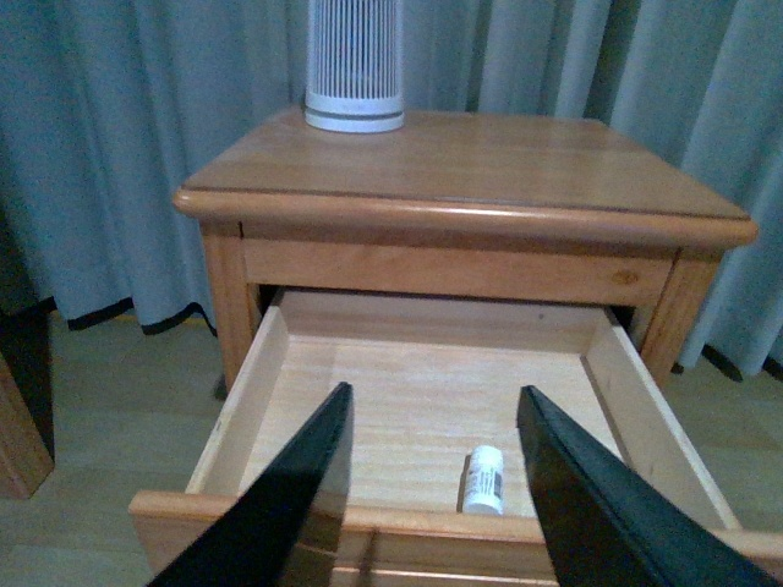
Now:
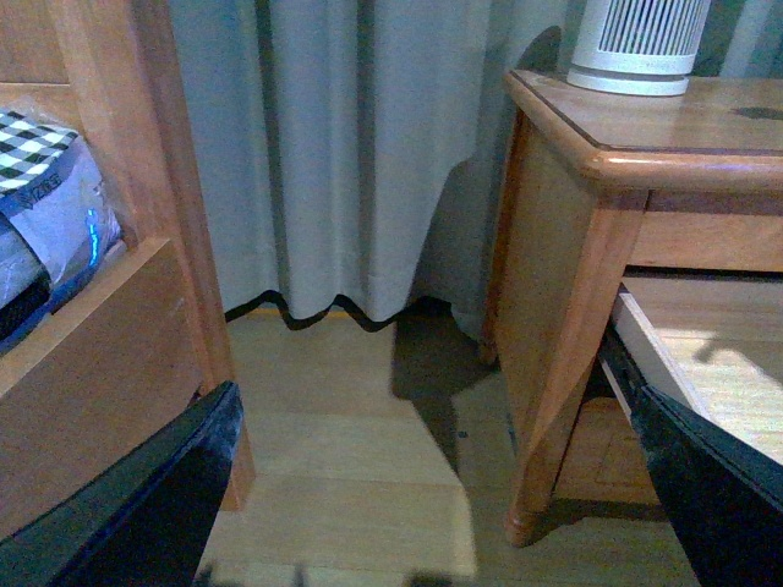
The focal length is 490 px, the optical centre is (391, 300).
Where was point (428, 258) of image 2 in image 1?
hidden
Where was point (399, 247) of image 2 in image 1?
hidden
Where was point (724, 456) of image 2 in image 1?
on the gripper
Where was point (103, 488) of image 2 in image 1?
on the gripper
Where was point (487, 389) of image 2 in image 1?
hidden
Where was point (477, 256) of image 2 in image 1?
hidden
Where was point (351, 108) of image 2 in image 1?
hidden
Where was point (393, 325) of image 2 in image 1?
hidden
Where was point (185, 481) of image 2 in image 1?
on the gripper
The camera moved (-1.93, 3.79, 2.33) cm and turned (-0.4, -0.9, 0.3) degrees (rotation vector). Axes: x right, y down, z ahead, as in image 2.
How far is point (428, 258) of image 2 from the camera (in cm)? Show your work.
Match in image 1: hidden, so can't triangulate
Depth by eye ≈ 93.3 cm
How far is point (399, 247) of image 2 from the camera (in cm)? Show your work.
Match in image 1: hidden, so can't triangulate
Depth by eye ≈ 88.3 cm
